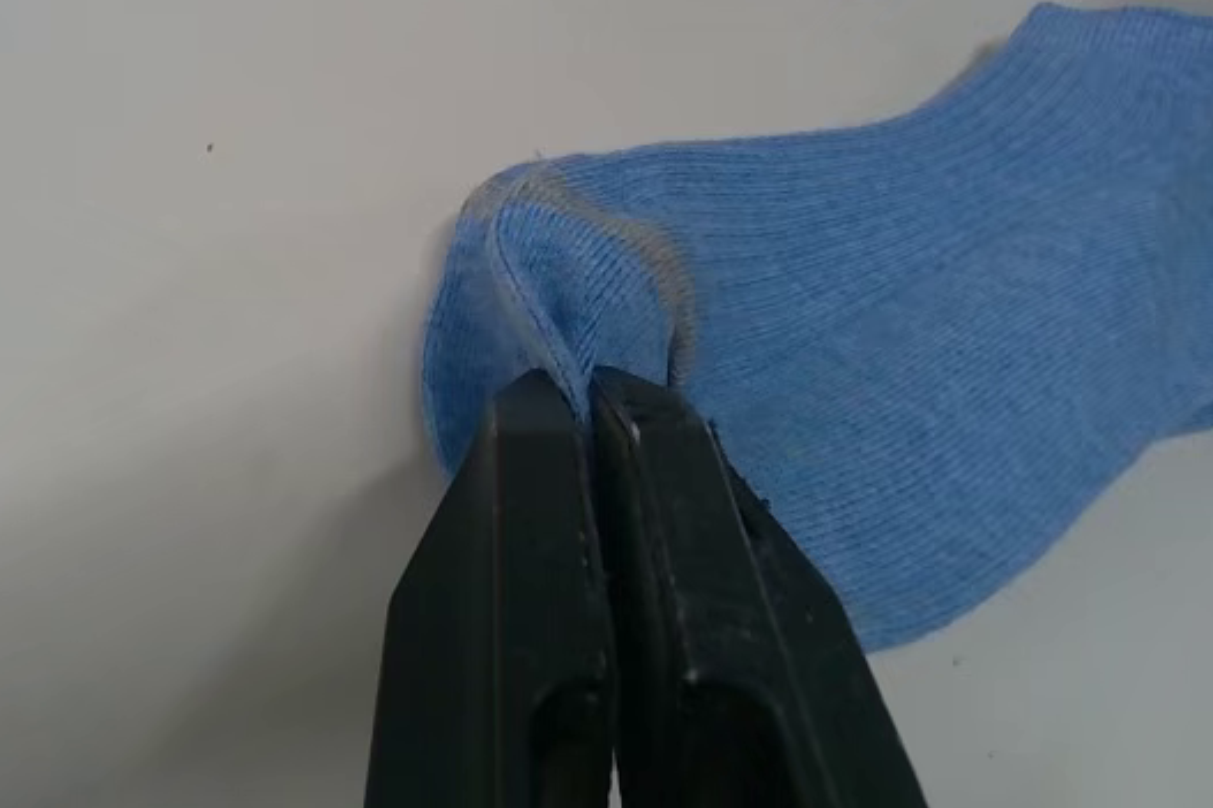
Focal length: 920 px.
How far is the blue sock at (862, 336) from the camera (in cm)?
14.7
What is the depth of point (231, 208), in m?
0.133
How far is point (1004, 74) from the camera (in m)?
0.196
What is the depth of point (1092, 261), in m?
0.164
